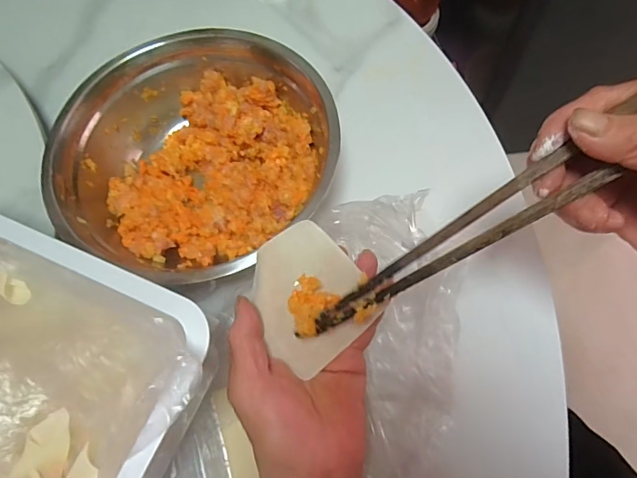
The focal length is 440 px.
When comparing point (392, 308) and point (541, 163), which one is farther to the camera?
point (392, 308)

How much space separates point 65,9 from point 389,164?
1.349 ft

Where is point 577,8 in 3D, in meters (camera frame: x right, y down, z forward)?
(0.453, -0.402, 0.765)

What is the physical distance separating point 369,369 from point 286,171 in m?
0.182

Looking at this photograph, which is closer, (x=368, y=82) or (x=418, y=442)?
(x=418, y=442)

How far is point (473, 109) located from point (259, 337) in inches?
12.06

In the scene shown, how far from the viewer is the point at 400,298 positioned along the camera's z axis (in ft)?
1.102

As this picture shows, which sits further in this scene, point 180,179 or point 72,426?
point 180,179

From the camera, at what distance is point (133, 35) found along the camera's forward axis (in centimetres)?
49.5

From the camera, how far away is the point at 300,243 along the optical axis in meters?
0.297

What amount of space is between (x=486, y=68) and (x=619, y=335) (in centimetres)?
80.3

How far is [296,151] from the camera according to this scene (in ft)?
1.272

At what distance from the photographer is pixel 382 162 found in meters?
0.428

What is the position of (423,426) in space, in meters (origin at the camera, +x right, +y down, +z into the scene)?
(0.074, 0.133, 0.312)

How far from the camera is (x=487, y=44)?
1239 millimetres

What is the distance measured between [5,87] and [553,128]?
493 mm

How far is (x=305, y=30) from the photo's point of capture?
1.590ft

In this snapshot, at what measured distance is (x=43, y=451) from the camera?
286 mm

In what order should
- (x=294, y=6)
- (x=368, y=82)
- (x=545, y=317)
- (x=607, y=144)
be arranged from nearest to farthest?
(x=607, y=144) → (x=545, y=317) → (x=368, y=82) → (x=294, y=6)

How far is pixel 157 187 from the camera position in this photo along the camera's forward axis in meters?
0.392

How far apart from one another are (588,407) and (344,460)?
1.186m

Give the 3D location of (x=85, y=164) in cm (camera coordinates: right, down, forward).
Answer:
(-19.8, -6.3, 37.8)

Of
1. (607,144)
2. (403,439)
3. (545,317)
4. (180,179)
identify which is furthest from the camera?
(180,179)
